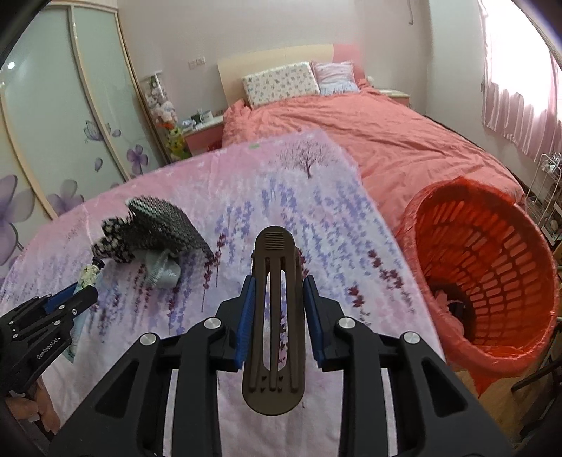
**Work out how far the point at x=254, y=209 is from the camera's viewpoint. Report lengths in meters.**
around 0.258 m

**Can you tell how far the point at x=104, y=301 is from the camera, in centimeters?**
around 18.9 cm

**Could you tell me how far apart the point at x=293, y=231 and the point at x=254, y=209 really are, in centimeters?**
around 6.4 cm

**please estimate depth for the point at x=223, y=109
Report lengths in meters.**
around 1.920 m

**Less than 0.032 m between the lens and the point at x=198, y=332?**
no

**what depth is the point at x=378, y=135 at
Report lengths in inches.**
around 37.5 in

